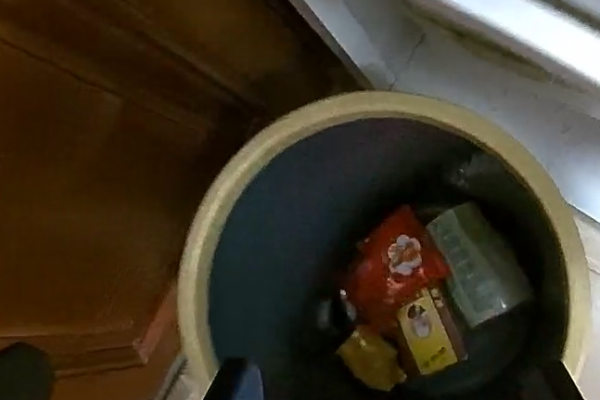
If x runs from the photo's left edge rightward, is the grey-green packet @ (478, 264)'s x minus the yellow wrapper's x positive?
yes
Splitting the image down the middle and listing items per half, on which half's list, right or left, does the red snack bag @ (399, 264) appear?
right
Suppose the lens faces south horizontally: is the red snack bag @ (399, 264) more to the west or east of the image centre?
west
From the camera's view, the grey-green packet @ (478, 264) is on which side of the yellow wrapper: left or right?
right
